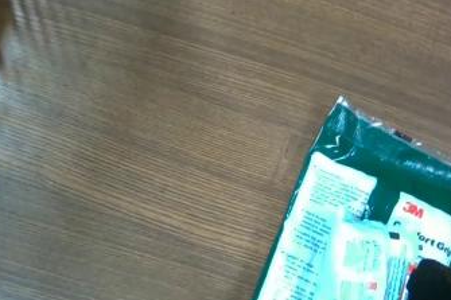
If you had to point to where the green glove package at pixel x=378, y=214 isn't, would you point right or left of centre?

left

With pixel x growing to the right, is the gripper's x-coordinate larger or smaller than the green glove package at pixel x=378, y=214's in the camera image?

smaller

